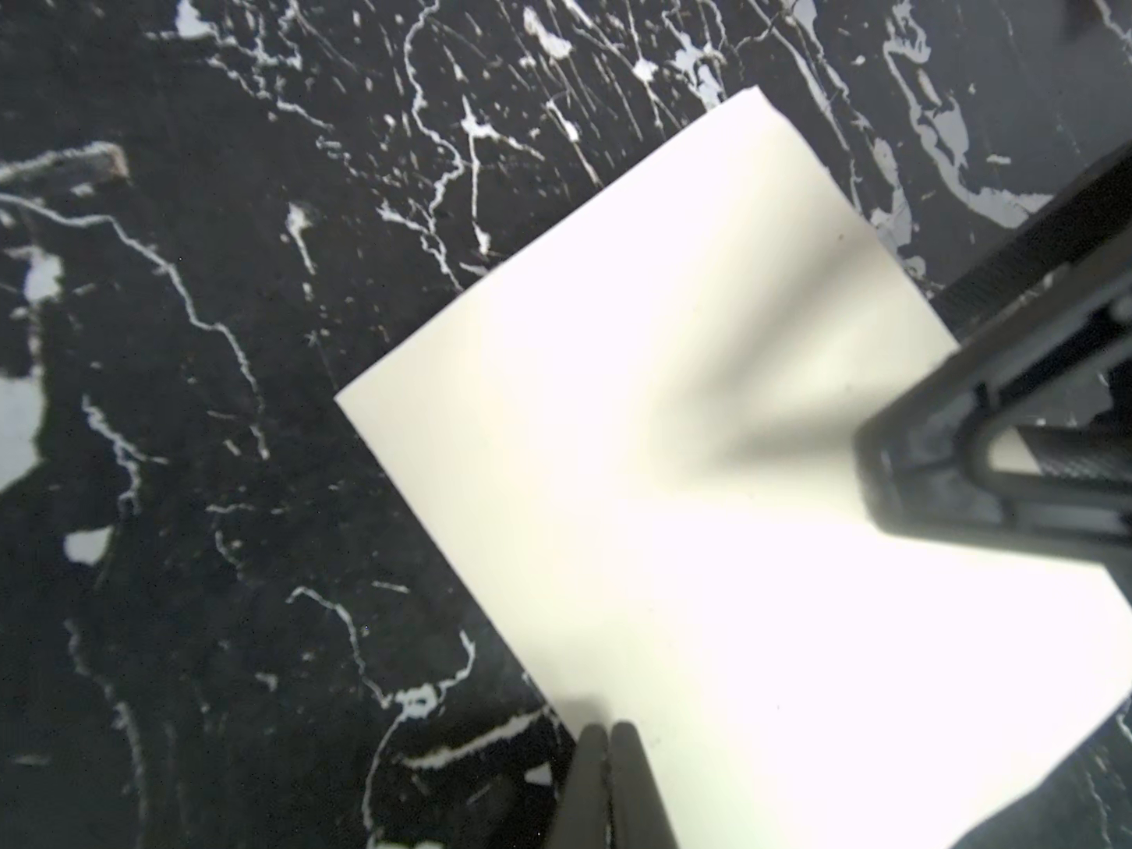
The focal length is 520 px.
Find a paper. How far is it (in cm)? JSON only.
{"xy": [609, 423], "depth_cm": 10.9}
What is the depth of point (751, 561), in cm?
11.1
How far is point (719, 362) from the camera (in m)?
0.119
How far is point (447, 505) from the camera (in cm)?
10.0
